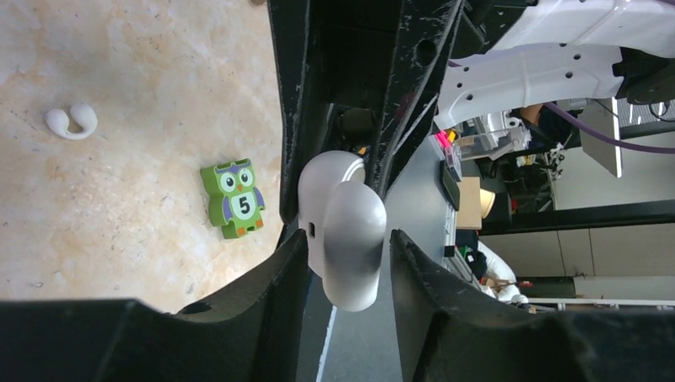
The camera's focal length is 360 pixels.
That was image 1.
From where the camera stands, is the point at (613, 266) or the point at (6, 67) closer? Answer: The point at (6, 67).
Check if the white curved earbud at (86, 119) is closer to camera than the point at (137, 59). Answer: Yes.
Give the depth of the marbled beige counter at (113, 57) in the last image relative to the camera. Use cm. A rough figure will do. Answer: Roughly 28 cm.
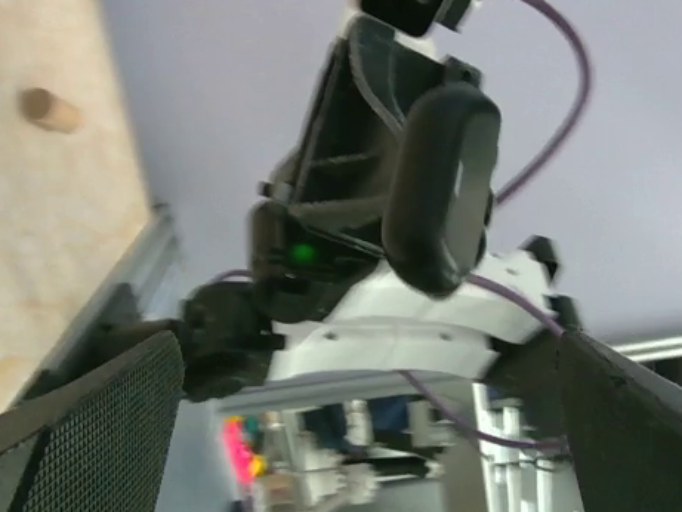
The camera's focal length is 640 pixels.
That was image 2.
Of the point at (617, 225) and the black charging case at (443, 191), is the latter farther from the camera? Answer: No.
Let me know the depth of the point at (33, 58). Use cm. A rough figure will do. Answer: Roughly 48 cm.
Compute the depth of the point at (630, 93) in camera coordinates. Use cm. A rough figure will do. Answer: Roughly 77 cm.
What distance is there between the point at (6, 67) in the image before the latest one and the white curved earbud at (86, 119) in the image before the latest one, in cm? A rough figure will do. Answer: Roughly 5 cm.
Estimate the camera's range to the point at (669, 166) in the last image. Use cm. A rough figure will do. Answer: Roughly 81 cm.
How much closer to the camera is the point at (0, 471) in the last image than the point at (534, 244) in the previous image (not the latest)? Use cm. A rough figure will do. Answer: 414 cm.
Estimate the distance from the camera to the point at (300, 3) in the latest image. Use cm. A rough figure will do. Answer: Roughly 74 cm.
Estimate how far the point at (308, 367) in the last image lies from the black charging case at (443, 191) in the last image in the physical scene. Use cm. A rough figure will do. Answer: Roughly 35 cm.
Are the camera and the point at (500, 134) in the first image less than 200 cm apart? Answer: Yes.
